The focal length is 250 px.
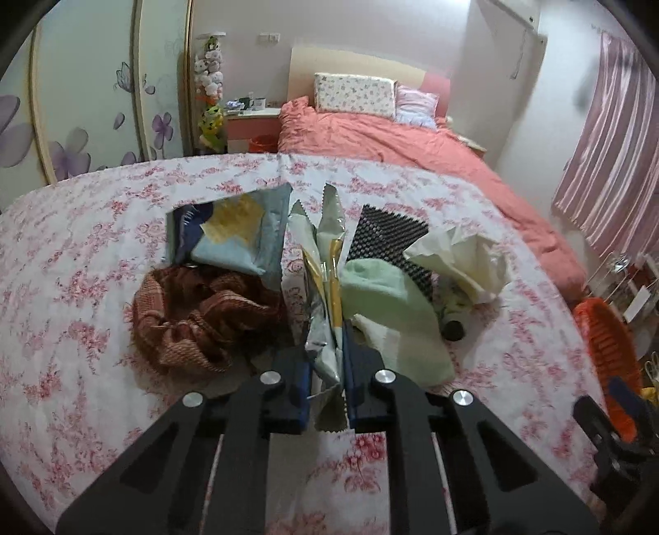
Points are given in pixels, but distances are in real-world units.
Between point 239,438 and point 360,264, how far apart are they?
0.517 feet

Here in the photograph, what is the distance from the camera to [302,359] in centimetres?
8.9

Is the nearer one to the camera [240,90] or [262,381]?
[262,381]

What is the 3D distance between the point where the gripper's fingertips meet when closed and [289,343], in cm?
3.6

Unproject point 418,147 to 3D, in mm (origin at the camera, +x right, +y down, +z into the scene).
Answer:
(562, -760, 1388)

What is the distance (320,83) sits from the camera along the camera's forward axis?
5.128ft

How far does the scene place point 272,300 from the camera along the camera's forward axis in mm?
136

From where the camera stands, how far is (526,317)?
19.7cm

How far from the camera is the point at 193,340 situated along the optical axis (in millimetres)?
117

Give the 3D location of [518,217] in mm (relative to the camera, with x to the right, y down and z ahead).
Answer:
(931, -257, 969)

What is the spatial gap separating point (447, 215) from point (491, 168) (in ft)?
10.423

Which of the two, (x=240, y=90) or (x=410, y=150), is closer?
(x=410, y=150)

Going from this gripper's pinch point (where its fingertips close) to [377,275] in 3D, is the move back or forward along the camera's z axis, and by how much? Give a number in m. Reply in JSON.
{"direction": "forward", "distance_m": 0.052}

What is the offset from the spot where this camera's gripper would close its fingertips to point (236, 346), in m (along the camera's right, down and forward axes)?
(-0.052, 0.009, 0.001)

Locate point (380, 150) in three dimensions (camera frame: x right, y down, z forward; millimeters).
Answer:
(275, -626, 1209)

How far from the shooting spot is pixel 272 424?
0.062 meters

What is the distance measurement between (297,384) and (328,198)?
4.31 inches

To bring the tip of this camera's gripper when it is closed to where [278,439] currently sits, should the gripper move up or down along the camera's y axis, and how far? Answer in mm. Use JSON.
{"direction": "down", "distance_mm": 58}

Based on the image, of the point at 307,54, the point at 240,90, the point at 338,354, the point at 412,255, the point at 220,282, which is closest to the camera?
the point at 338,354

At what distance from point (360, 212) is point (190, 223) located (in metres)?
0.178

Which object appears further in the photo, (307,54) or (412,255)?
(307,54)

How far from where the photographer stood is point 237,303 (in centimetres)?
12.2

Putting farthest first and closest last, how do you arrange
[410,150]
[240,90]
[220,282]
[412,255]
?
1. [240,90]
2. [410,150]
3. [412,255]
4. [220,282]

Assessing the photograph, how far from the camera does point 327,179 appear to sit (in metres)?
0.316

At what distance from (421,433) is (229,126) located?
6.875ft

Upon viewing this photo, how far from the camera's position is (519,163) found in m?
2.147

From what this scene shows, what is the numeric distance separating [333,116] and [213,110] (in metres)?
0.968
